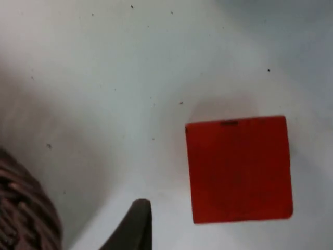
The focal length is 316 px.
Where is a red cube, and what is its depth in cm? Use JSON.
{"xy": [239, 168], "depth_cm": 15.8}
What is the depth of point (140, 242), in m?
0.083
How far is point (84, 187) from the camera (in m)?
0.210
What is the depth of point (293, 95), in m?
0.203
